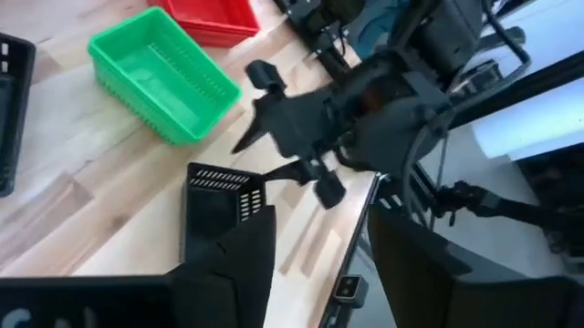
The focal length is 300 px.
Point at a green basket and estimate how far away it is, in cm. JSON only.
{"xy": [157, 71], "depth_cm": 41.6}
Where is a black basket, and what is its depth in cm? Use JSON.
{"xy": [16, 49], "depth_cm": 28.4}
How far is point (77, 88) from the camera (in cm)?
35.0
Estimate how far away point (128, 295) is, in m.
0.04
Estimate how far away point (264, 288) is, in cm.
8.3
